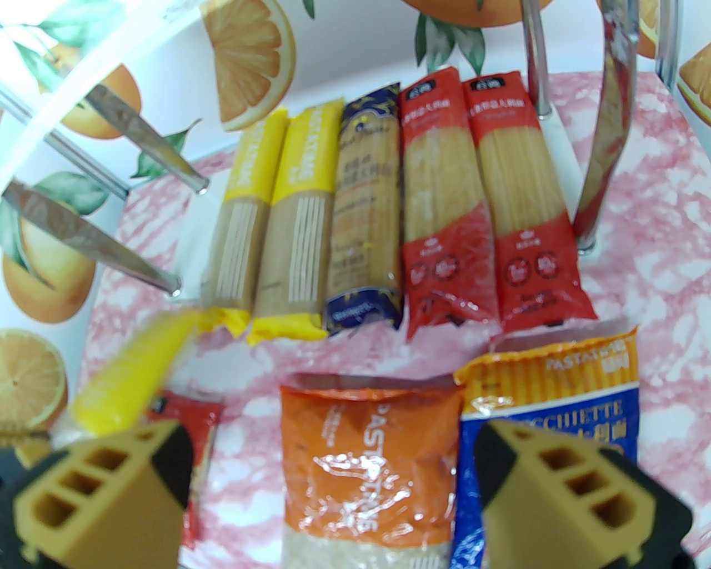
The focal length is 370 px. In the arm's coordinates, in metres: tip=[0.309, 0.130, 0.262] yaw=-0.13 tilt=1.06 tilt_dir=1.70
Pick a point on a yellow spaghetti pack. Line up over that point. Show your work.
Yellow spaghetti pack: pixel (290, 301)
Where the gripper would land: (451, 451)
Error right in the picture ≈ -0.117 m
Error up in the picture ≈ 0.136 m
Picture right, in the arm's axes = (cos(yaw), sin(yaw)) = (cos(-0.13), sin(-0.13)) = (0.992, -0.130)
Picture up, in the arm's axes = (-sin(yaw), cos(yaw)) = (0.130, 0.992)
Move = error right × picture right + error up × picture up = -0.117 × (0.992, -0.130) + 0.136 × (0.130, 0.992) = (-0.098, 0.150) m
Goal = tip + move = (0.309, 0.130) + (-0.098, 0.150) = (0.211, 0.280) m
Length of the move = √((-0.098)² + 0.150²) = 0.179 m
Lined up before the move (within 0.02 m)? 0.179 ≥ 0.02, so no
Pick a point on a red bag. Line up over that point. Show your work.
Red bag: pixel (198, 415)
Where the gripper would land: (451, 451)
Error right in the picture ≈ -0.290 m
Error up in the picture ≈ 0.047 m
Picture right, in the arm's axes = (cos(yaw), sin(yaw)) = (cos(-0.13), sin(-0.13)) = (0.992, -0.130)
Picture up, in the arm's axes = (-sin(yaw), cos(yaw)) = (0.130, 0.992)
Move = error right × picture right + error up × picture up = -0.290 × (0.992, -0.130) + 0.047 × (0.130, 0.992) = (-0.282, 0.084) m
Goal = tip + move = (0.309, 0.130) + (-0.282, 0.084) = (0.027, 0.214) m
Length of the move = √((-0.282)² + 0.084²) = 0.294 m
Lined up before the move (within 0.02 m)? 0.294 ≥ 0.02, so no
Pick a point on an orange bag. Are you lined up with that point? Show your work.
Orange bag: pixel (371, 457)
Where the gripper would land: (451, 451)
Error right in the picture ≈ -0.066 m
Error up in the picture ≈ 0.001 m
Picture right, in the arm's axes = (cos(yaw), sin(yaw)) = (cos(-0.13), sin(-0.13)) = (0.992, -0.130)
Picture up, in the arm's axes = (-sin(yaw), cos(yaw)) = (0.130, 0.992)
Move = error right × picture right + error up × picture up = -0.066 × (0.992, -0.130) + 0.001 × (0.130, 0.992) = (-0.065, 0.010) m
Goal = tip + move = (0.309, 0.130) + (-0.065, 0.010) = (0.244, 0.140) m
Length of the move = √((-0.065)² + 0.010²) = 0.066 m
Lined up (within 0.02 m)? 0.066 ≥ 0.02, so no
